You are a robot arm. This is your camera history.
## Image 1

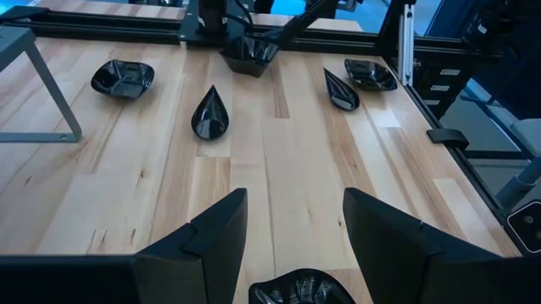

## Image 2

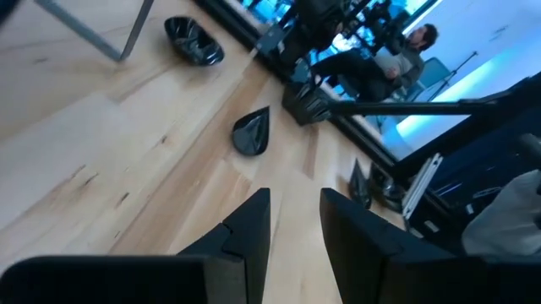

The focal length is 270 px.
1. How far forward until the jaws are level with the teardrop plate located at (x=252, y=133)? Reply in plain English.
23.3 centimeters ahead.
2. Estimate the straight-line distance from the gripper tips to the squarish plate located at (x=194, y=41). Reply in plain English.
Close to 33.5 centimeters.
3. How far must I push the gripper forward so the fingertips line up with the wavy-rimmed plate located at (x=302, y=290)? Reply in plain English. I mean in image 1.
The wavy-rimmed plate located at (x=302, y=290): 7.6 centimeters.
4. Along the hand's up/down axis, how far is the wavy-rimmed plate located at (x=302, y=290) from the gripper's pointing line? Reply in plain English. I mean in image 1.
Looks like 12.6 centimeters down.
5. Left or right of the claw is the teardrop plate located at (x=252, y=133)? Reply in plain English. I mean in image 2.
Hmm, left.
